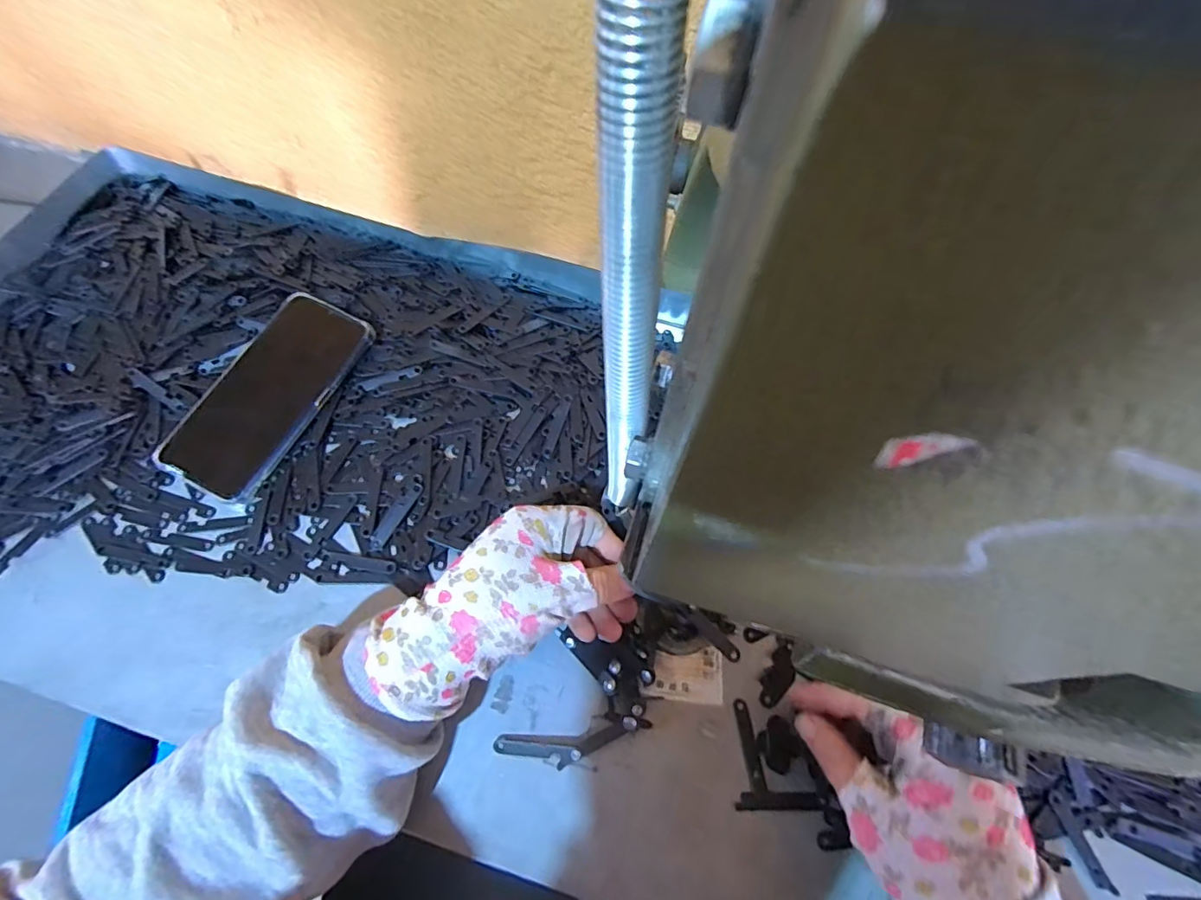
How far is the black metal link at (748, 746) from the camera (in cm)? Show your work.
Edge pixels: (738, 698), (760, 794)
Real span parallel to the image plane ≈ 5.9 cm
Span in pixels = sqrt((760 - 738)^2 + (794 - 698)^2) = 98 px
Focal length ≈ 530 px
Depth = focal length * real span / span in pixels = 530 * 5.9 / 98 = 31.9 cm
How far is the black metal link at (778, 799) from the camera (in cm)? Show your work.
Edge pixels: (735, 802), (823, 802)
Real span parallel to the image plane ≈ 5.0 cm
Span in pixels = 823 - 735 = 88 px
Depth = focal length * real span / span in pixels = 530 * 5.0 / 88 = 30.1 cm
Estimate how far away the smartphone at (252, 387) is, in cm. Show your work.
Edge pixels: (336, 307), (192, 485)
Real span parallel to the image plane ≈ 17.1 cm
Span in pixels = sqrt((336 - 192)^2 + (485 - 307)^2) = 229 px
Depth = focal length * real span / span in pixels = 530 * 17.1 / 229 = 39.6 cm
